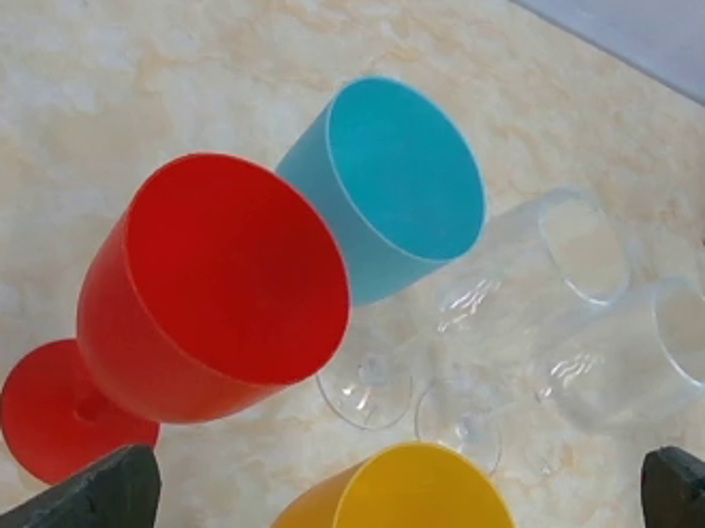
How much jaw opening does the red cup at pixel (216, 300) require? 0.072 meters
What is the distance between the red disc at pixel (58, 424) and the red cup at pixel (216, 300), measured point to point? 0.112 meters
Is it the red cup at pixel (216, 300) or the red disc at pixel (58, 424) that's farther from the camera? The red disc
